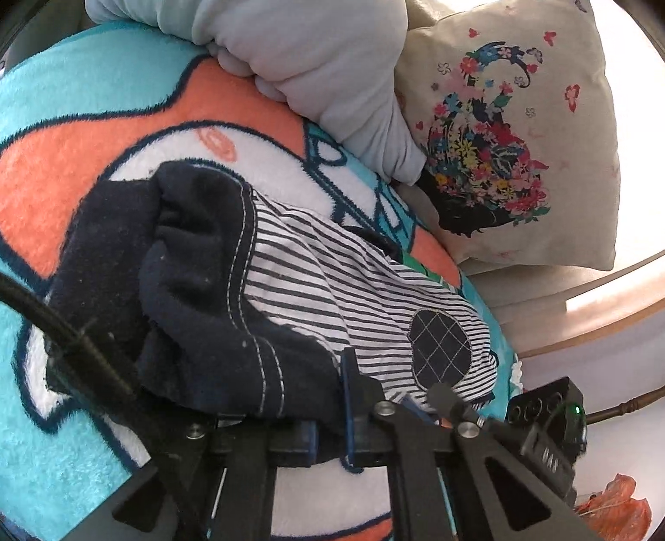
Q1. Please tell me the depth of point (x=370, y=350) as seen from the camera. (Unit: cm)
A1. 17.7

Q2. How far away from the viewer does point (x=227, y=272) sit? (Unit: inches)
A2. 3.9

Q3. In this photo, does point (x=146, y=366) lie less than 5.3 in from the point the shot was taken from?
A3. Yes.

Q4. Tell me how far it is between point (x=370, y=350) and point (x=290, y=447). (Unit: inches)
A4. 4.7

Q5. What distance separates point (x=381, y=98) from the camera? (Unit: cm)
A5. 20.2

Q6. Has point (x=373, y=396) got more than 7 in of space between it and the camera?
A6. No.

